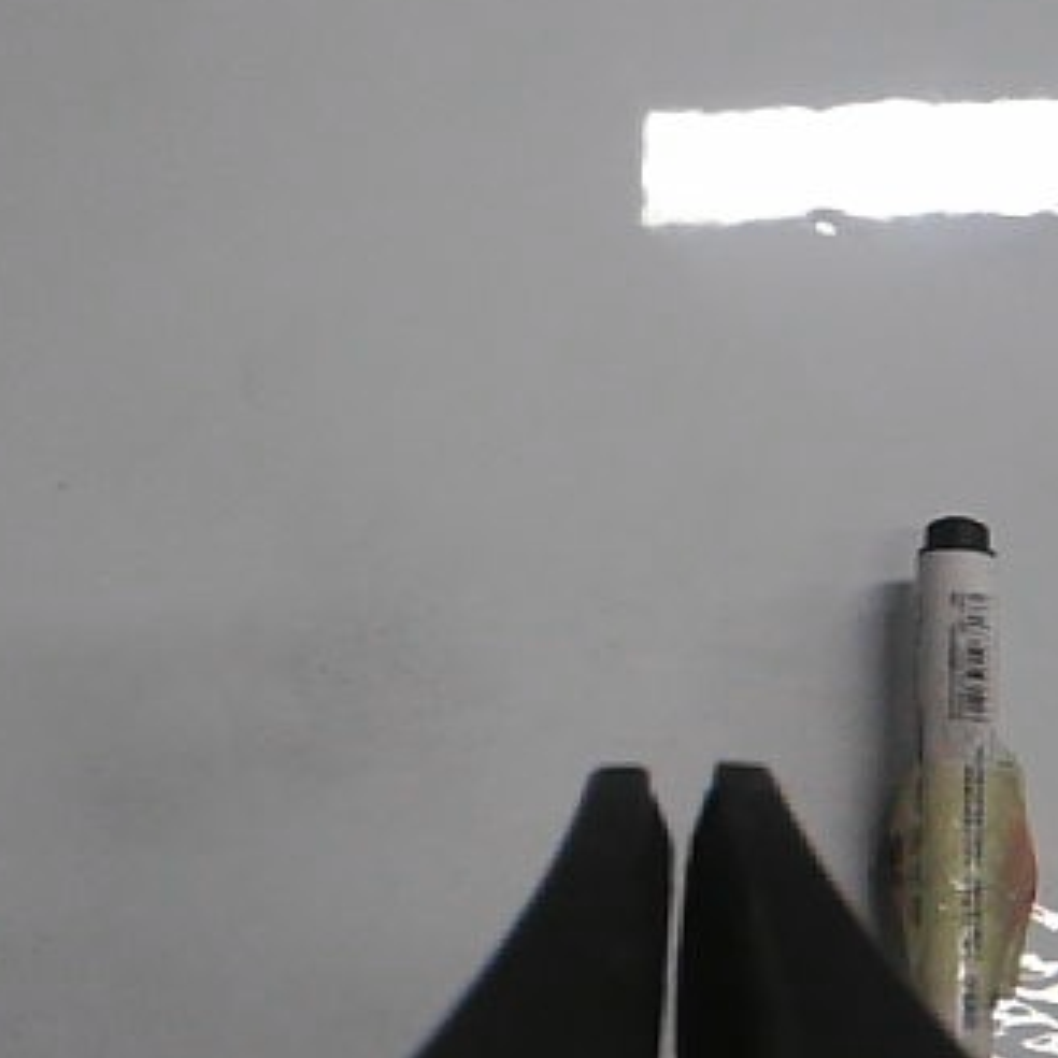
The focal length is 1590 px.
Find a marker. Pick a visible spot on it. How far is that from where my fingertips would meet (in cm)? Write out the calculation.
Where the fingertips would meet: pixel (674, 881), depth ≈ 11.6 cm
Marker: pixel (959, 817), depth ≈ 30.4 cm
Ahead = object depth − fingertip depth = 30.4 − 11.6 = 18.8 cm
Right of the fingertips ≈ 5.4 cm
Down from the fingertips ≈ 4.1 cm
Straight-line distance = √(ahead² + right² + down²) = √(18.8² + 5.4² + 4.1²) = 20.0 cm
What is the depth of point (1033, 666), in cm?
34.1
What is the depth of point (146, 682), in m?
0.322
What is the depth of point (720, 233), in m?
0.358
